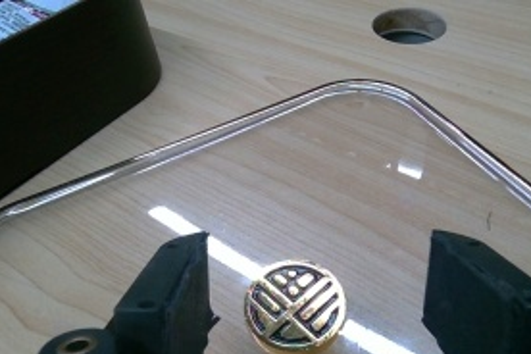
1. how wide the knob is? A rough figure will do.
3 cm
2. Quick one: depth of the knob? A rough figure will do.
13 cm
